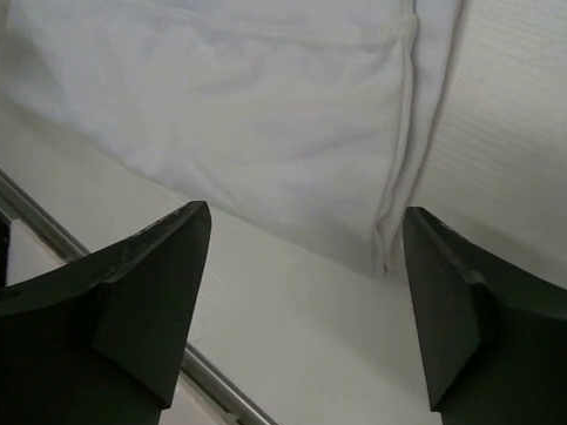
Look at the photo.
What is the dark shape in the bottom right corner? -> A gripper finger
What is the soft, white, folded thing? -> It is a piece of white fabric, folded over.
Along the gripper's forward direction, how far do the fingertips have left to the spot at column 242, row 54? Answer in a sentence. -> The forward distance from the fingertips along the approach axis to the spot at column 242, row 54 is 12.5 cm.
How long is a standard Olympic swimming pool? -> A standard Olympic swimming pool is 50 metres long.
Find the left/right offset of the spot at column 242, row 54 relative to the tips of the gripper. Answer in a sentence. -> To be in line with the spot at column 242, row 54, the fingertips should slide 4.0 cm to the left.
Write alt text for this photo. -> A robot gripper's two dark fingers point toward folded white fabric on a pale surface.
